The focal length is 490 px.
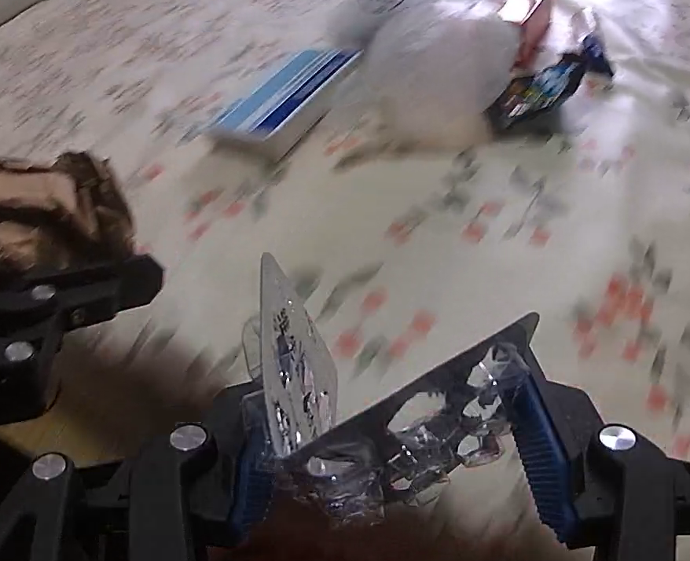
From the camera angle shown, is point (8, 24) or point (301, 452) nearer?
point (301, 452)

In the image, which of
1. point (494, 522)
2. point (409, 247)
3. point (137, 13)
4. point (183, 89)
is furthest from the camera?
point (137, 13)

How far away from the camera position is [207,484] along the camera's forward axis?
0.245ft

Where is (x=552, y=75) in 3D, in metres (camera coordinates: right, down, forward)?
(0.155, -0.153, 0.317)

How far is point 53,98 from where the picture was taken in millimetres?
467

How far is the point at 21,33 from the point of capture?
0.72 meters

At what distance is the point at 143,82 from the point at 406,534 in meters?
0.47

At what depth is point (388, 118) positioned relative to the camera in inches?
11.37

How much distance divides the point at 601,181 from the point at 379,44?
0.16 meters

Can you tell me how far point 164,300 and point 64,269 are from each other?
124 mm

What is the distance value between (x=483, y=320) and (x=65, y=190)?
0.18 metres

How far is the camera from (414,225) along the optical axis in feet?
0.86

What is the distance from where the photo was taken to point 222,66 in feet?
1.42

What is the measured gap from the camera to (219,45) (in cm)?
47.2

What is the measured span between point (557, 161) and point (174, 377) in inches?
10.19

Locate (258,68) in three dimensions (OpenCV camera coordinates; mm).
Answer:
(-84, -195, 418)

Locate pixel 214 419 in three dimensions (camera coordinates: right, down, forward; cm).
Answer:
(-2.6, 2.8, 9.1)

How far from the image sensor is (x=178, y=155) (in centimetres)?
34.0

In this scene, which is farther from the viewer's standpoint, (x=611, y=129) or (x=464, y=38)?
(x=611, y=129)

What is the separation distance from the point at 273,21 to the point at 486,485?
0.51 m

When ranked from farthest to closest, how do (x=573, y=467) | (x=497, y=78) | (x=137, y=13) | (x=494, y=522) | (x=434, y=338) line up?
(x=137, y=13) > (x=497, y=78) > (x=434, y=338) > (x=494, y=522) > (x=573, y=467)

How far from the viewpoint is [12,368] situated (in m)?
0.09

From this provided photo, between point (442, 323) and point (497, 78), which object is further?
point (497, 78)
